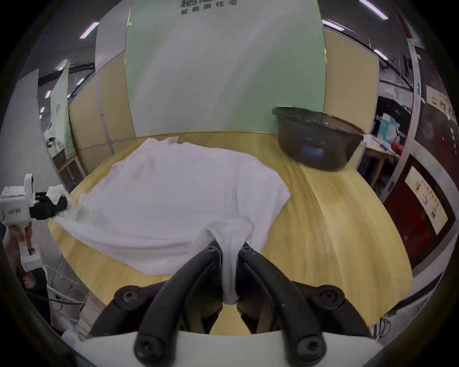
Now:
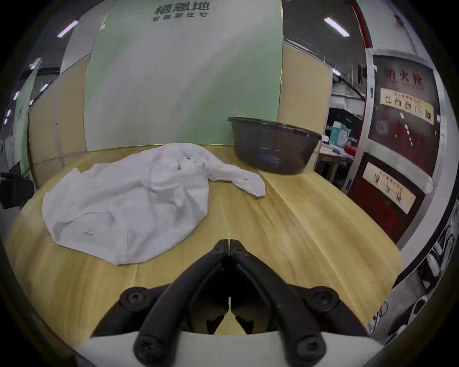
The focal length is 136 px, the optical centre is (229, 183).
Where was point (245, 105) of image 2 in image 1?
[290, 94]
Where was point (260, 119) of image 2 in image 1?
[305, 109]
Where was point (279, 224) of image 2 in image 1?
[306, 222]
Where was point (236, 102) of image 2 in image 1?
[280, 91]
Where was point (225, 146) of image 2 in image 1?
[270, 134]
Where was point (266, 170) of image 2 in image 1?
[307, 165]
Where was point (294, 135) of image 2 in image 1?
[336, 134]
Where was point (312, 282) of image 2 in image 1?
[318, 281]
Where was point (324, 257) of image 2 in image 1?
[337, 262]
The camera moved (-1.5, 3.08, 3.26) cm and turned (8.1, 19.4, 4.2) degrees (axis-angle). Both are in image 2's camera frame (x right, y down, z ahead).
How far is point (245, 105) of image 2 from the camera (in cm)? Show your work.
Same point in image 1: (290, 94)
Lens distortion: too large to triangulate
Depth ≈ 58.8 cm
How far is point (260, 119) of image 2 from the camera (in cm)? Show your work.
Same point in image 1: (305, 109)
Lens distortion: too large to triangulate
Depth ≈ 62.4 cm
